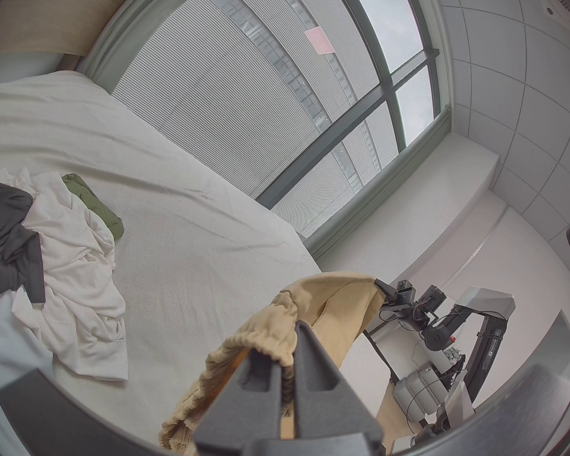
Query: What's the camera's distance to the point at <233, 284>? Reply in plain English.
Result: The distance from the camera to the point at <233, 284> is 1.5 ft.
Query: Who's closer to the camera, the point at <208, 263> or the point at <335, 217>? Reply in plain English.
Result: When the point at <208, 263> and the point at <335, 217> are compared by distance to the camera, the closer is the point at <208, 263>.
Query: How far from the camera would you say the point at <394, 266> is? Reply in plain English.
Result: Looking through the camera, the point at <394, 266> is about 5.9 ft away.
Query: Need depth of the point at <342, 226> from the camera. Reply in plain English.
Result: The distance from the camera to the point at <342, 226> is 6.5 ft.
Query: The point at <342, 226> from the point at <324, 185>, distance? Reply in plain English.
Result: The distance separating the point at <342, 226> and the point at <324, 185> is roughly 1.8 ft.
